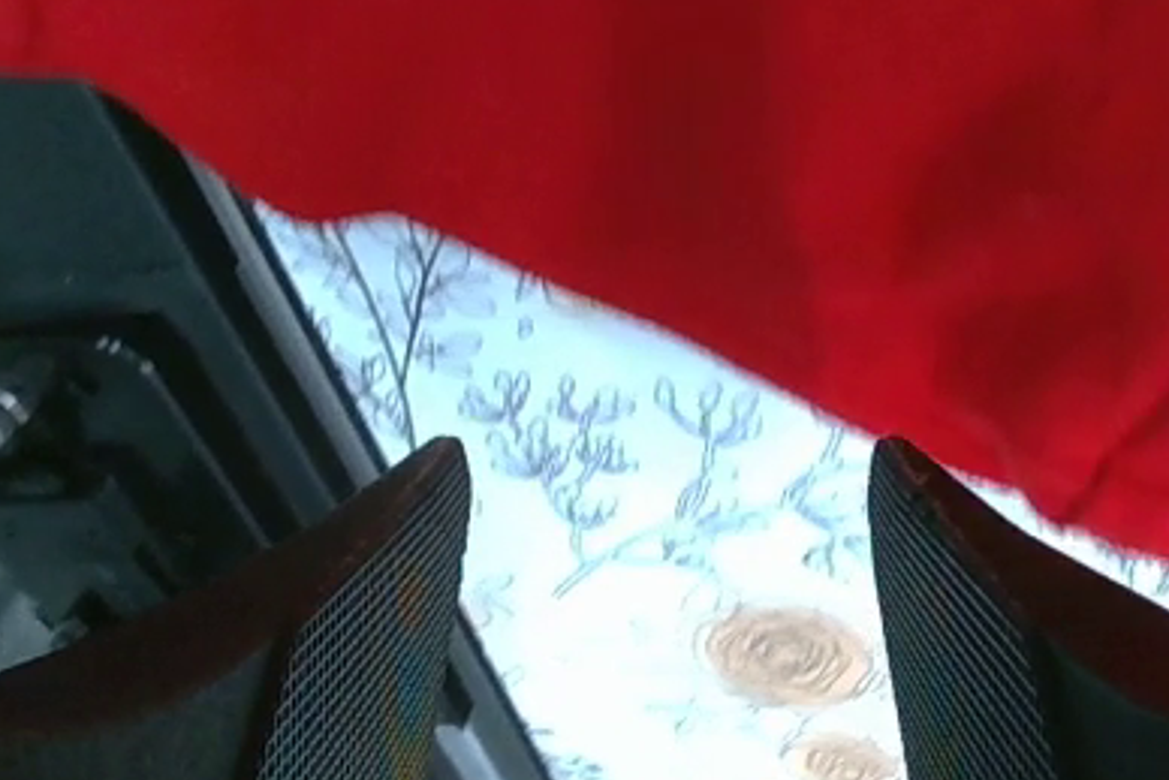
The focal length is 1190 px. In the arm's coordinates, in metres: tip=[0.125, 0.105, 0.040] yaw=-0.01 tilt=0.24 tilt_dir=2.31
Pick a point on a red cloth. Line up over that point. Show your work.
Red cloth: pixel (1046, 10)
Spot straight below the gripper: (698, 318)
Error right in the image ≈ 0.039 m
Error up in the image ≈ 0.050 m
Image right, in the arm's axes = (cos(yaw), sin(yaw)) = (cos(-0.01), sin(-0.01)) = (1.000, -0.010)
Image up, in the arm's axes = (-sin(yaw), cos(yaw)) = (0.010, 1.000)
Move = error right × image right + error up × image up = 0.039 × (1.000, -0.010) + 0.050 × (0.010, 1.000) = (0.040, 0.050) m
Target = tip + move = (0.125, 0.105) + (0.040, 0.050) = (0.165, 0.155) m
Length of the move = √(0.040² + 0.050²) = 0.064 m
Lined up before moving (within 0.02 m)? 0.064 ≥ 0.02, so no
